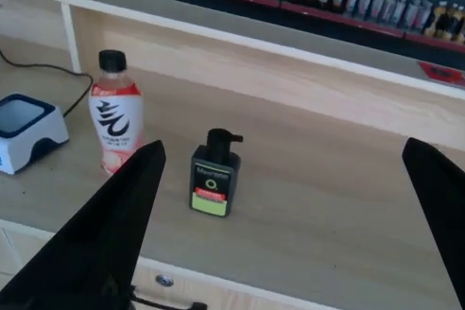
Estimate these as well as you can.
teleop here, will the pump bottle seen at (214,177) fit between the pads at 0.1 m open? (Y/N) Y
Which lies at the greater depth: the scanner or the drink bottle seen at (116,111)? The scanner
Camera-to-pump bottle seen at (214,177) range? Answer in metres. Roughly 0.423 m
